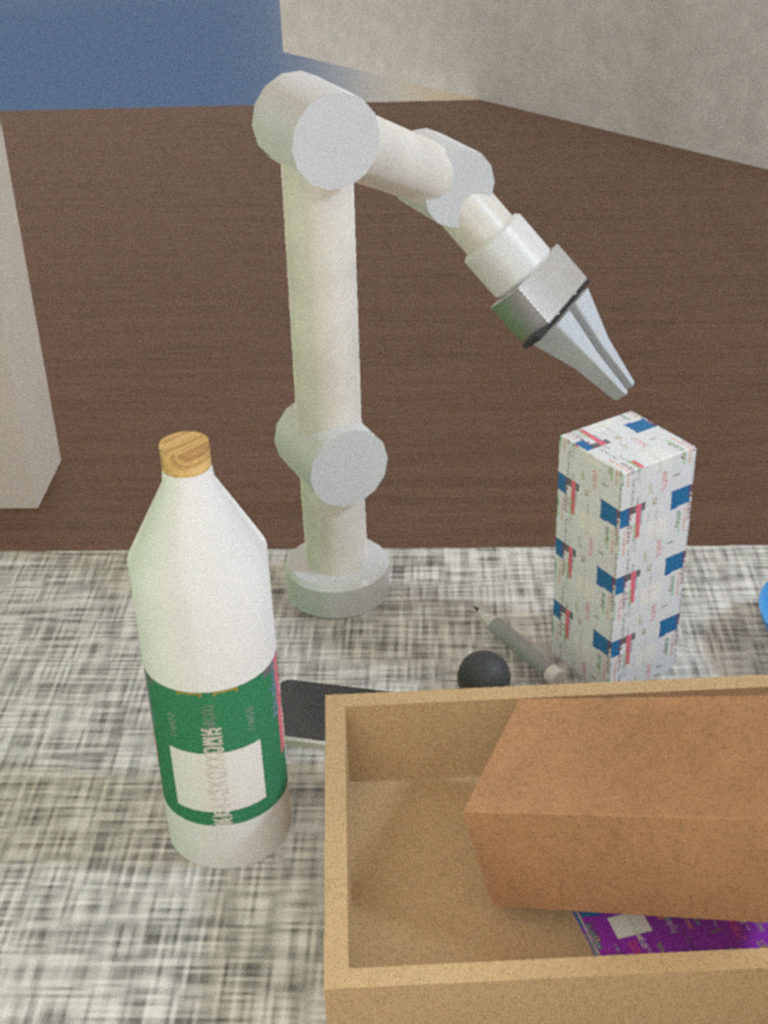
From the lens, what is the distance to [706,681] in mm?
982

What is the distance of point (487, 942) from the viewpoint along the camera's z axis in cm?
87.6

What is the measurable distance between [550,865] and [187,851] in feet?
0.845

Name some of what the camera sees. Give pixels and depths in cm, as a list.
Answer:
- ball [483, 671]: 106.0 cm
- box [620, 548]: 101.5 cm

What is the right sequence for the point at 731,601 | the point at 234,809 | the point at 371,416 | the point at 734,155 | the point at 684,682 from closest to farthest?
the point at 234,809, the point at 684,682, the point at 731,601, the point at 371,416, the point at 734,155

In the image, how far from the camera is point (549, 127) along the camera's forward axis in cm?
481.5

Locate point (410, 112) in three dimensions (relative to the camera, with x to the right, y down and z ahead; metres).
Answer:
(0.098, -1.481, 5.043)

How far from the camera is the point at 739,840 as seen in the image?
2.597 feet

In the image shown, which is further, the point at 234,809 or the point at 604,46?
the point at 604,46

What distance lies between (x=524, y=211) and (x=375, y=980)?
3522mm

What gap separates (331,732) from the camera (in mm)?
947

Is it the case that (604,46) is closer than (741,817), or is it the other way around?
(741,817)

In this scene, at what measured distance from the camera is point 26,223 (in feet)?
13.503

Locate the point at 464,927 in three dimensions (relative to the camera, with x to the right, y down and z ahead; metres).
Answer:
(0.052, 0.271, 0.887)

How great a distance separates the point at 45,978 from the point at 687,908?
406 mm

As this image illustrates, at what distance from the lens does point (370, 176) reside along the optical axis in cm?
107.6

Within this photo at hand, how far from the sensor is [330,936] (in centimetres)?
79.3

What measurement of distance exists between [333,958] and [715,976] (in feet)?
0.709
